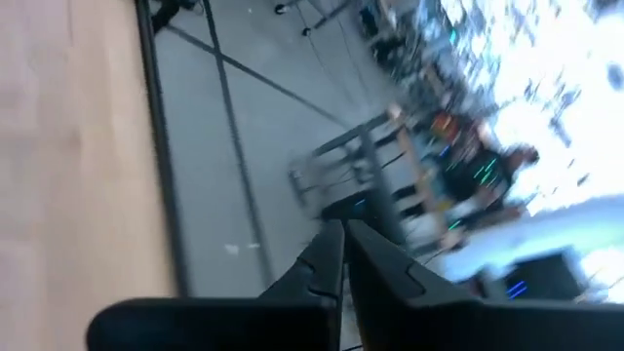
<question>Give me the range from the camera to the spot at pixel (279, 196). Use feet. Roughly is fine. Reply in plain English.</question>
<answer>About 7ft from the camera.</answer>
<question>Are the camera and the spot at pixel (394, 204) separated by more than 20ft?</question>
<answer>no</answer>
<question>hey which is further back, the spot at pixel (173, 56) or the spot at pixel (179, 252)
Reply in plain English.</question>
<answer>My answer is the spot at pixel (173, 56).</answer>
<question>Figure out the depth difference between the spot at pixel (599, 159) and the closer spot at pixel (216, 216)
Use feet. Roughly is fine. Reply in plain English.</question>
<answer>About 5ft.</answer>
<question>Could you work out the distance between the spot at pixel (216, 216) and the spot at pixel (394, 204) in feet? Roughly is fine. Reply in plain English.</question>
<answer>Somewhere around 4ft.</answer>
